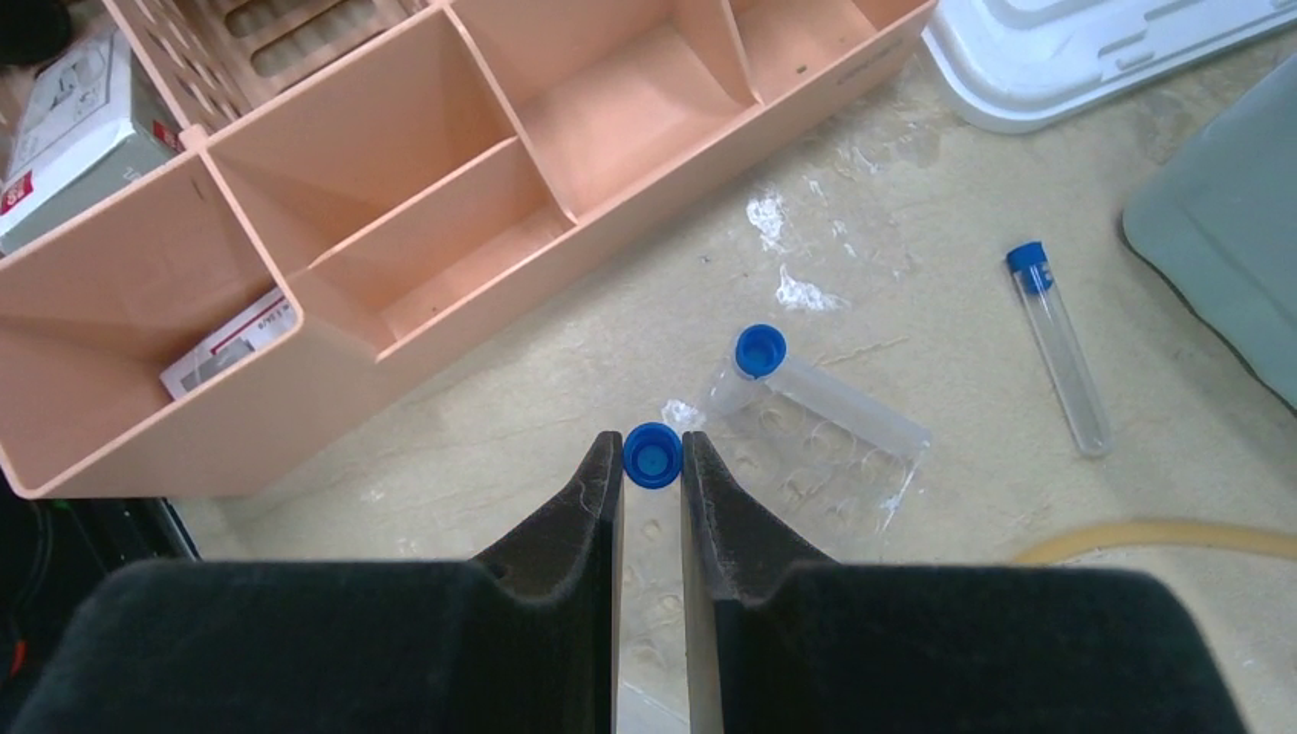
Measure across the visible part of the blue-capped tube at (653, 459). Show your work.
Physical span ≈ 1.3 cm
Endpoints: (653, 422), (653, 488)
Apparent span = 488 − 422 = 66 px
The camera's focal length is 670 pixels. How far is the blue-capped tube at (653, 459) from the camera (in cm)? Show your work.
Distance = focal length × physical span ÷ apparent span = 670 × 1.3 ÷ 66 = 13.2 cm
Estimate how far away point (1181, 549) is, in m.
0.245
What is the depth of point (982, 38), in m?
0.271
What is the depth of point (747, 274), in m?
0.266
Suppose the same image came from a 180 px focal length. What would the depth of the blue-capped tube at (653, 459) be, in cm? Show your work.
Distance = focal length × physical span ÷ apparent span = 180 × 1.3 ÷ 66 = 3.5 cm
